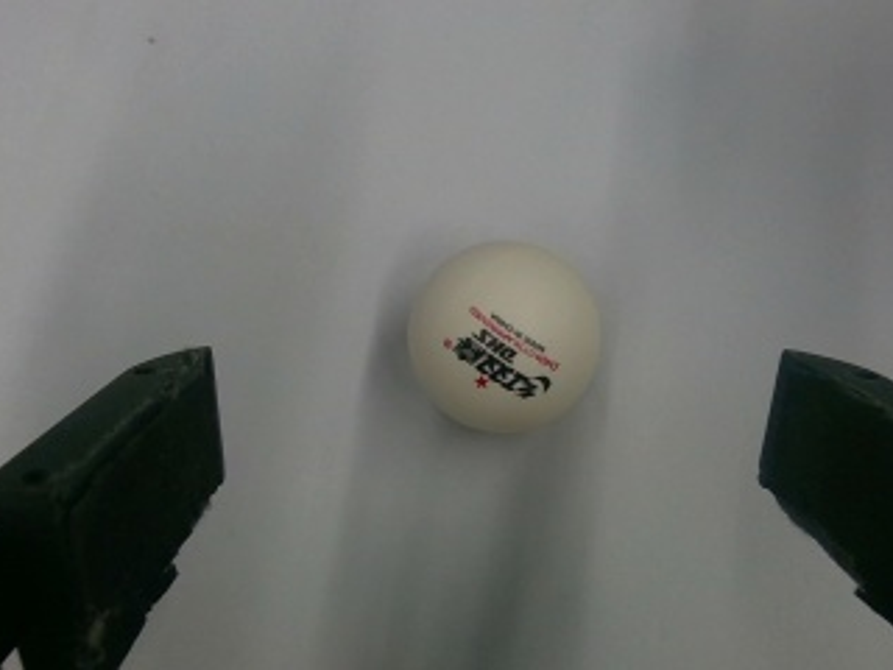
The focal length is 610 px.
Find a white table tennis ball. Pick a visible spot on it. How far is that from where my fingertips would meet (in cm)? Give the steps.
Where the fingertips would meet: pixel (489, 375), depth ≈ 11.4 cm
White table tennis ball: pixel (506, 336), depth ≈ 11.2 cm
Ahead = object depth - fingertip depth = 11.2 - 11.4 = -0.2 cm
Right of the fingertips ≈ 0.3 cm
Down from the fingertips ≈ -0.7 cm
Total distance = sqrt(ahead^2 + right^2 + down^2) = sqrt((-0.2)^2 + 0.3^2 + (-0.7)^2) = 0.8 cm
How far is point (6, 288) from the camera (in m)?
0.159
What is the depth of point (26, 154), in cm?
16.8
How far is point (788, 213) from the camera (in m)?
0.158
